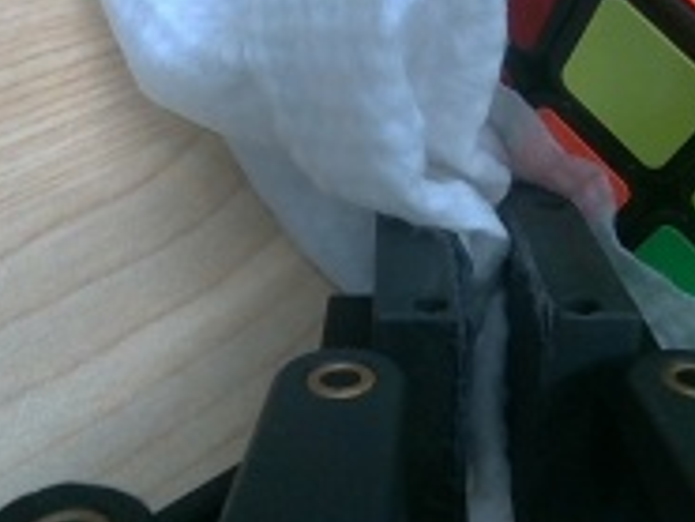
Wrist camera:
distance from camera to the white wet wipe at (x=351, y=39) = 7.0 centimetres
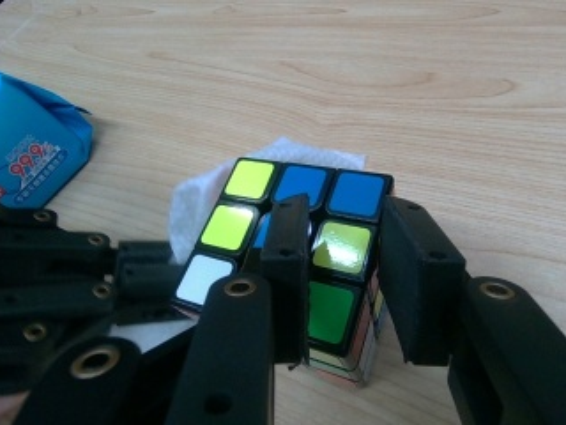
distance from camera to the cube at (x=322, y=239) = 9.4 centimetres
